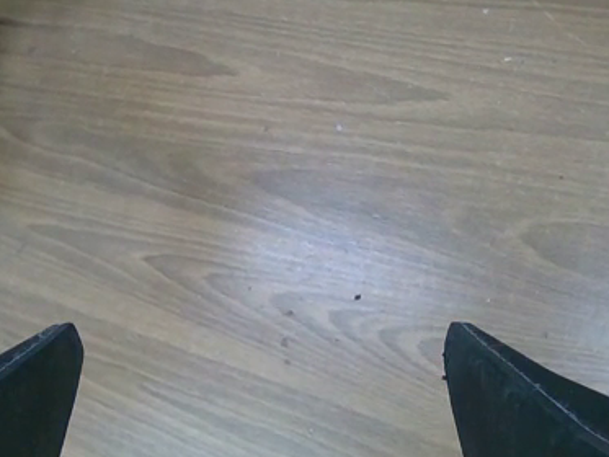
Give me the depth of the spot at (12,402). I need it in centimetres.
Approx. 11.0 centimetres.

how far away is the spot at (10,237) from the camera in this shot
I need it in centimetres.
Approx. 43.9 centimetres.

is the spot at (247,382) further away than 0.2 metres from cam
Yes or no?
Yes.

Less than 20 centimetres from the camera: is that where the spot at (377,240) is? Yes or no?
No.

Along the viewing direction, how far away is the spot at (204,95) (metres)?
Approx. 0.414 metres.

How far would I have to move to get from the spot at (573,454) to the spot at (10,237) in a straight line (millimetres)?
Approx. 430 millimetres.

